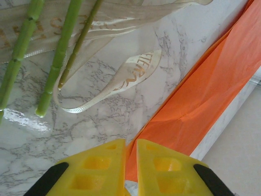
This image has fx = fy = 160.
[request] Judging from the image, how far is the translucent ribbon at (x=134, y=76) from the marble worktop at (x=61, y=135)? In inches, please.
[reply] 3in
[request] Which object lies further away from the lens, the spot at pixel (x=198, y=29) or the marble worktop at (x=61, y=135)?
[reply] The spot at pixel (x=198, y=29)
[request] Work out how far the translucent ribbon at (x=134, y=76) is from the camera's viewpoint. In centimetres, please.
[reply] 14cm
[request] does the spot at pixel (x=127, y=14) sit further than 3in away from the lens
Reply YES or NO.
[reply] YES
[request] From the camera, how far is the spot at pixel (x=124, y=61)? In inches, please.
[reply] 5in
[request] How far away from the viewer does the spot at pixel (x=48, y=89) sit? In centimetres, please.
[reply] 10cm
